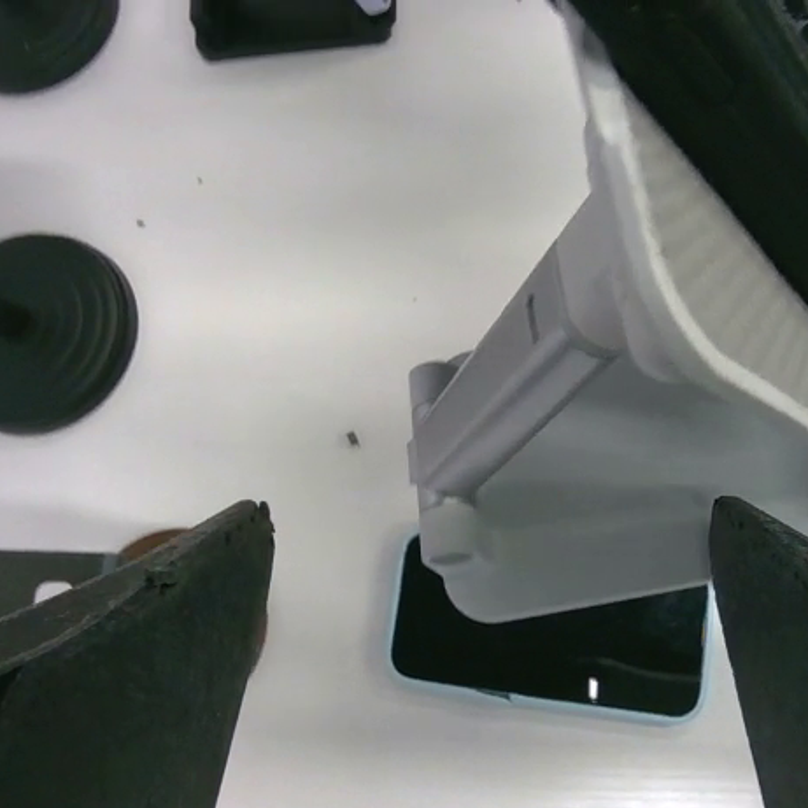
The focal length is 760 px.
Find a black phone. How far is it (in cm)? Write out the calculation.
Location: (609, 658)
Edges: (395, 608), (704, 661)
Apparent size = sqrt((704 - 395)^2 + (661 - 608)^2) = 314 px
Real size: about 14.6 cm
Depth = focal length * real size / apparent size = 760 * 14.6 / 314 = 35.3 cm
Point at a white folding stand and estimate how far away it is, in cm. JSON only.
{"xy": [577, 463], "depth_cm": 15.6}
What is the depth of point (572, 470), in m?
0.156
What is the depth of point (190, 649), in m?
0.107
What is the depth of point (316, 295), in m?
0.408
